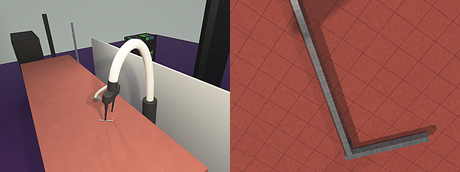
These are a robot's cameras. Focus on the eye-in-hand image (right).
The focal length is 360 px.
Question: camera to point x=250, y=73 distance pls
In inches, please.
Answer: 4.8 inches

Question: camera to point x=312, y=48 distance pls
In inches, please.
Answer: 4.4 inches

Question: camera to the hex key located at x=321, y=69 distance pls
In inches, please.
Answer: 4.6 inches

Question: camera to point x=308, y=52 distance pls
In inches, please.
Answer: 4.5 inches

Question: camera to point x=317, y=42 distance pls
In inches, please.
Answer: 4.5 inches

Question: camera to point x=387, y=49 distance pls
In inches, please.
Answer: 4.6 inches

